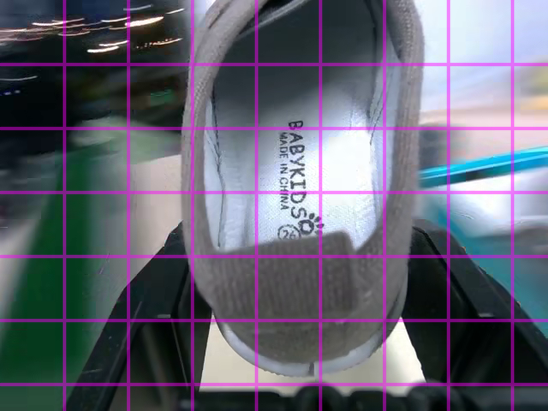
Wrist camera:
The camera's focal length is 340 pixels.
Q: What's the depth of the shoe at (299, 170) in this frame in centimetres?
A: 10.5 centimetres
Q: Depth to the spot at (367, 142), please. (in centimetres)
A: 9.4 centimetres
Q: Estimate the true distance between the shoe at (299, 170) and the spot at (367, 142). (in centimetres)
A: 2.2 centimetres
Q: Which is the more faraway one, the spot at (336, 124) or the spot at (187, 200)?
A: the spot at (336, 124)
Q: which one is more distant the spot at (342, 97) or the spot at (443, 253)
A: the spot at (342, 97)
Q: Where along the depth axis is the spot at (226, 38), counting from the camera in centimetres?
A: 7.4 centimetres
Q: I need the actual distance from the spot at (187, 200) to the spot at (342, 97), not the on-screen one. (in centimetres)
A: 6.2 centimetres
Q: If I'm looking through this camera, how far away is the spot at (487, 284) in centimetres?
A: 6.5 centimetres
